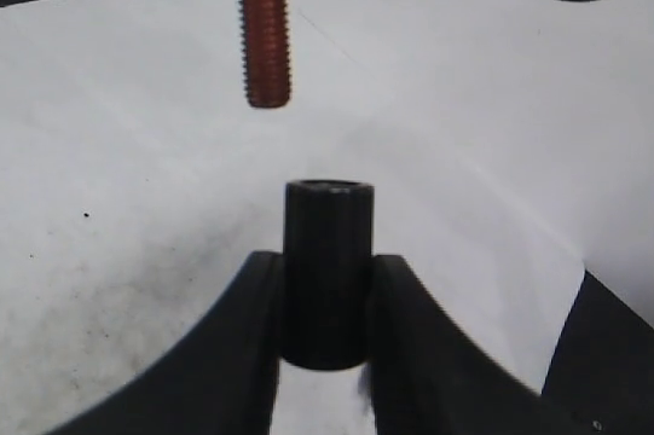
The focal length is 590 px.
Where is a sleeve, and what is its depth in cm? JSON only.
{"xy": [328, 272], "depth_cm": 11.0}
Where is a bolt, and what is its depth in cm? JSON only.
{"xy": [267, 35], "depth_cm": 11.3}
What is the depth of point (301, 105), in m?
0.673
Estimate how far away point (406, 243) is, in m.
0.592
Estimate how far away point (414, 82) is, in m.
0.781
